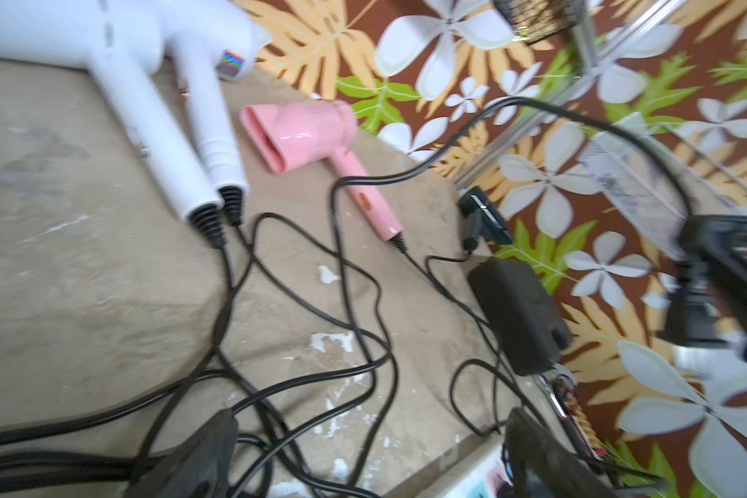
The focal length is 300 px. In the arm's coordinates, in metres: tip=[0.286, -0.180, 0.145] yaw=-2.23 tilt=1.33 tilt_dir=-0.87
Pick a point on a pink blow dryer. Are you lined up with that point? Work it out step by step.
Pink blow dryer: at (299, 133)
Spot straight below the gripper: (219, 492)
Error right in the image ≈ -0.039 m (measured in the arm's xy plane; from this camera angle, the point appears right of the landing spot)
Error up in the image ≈ 0.286 m
Image right, in the arm's axes = (cos(yaw), sin(yaw)) = (cos(-2.23), sin(-2.23)) = (-0.612, -0.790)
Image up, in the arm's axes = (-sin(yaw), cos(yaw)) = (0.790, -0.612)
Move = error right * image right + error up * image up = -0.039 * (-0.612, -0.790) + 0.286 * (0.790, -0.612) = (0.250, -0.144) m
Goal = tip + move = (0.286, -0.180) + (0.250, -0.144) = (0.536, -0.324) m
Distance to move = sqrt(0.250^2 + (-0.144)^2) = 0.289 m
Lined up (within 0.02 m)? 0.289 >= 0.02, so no
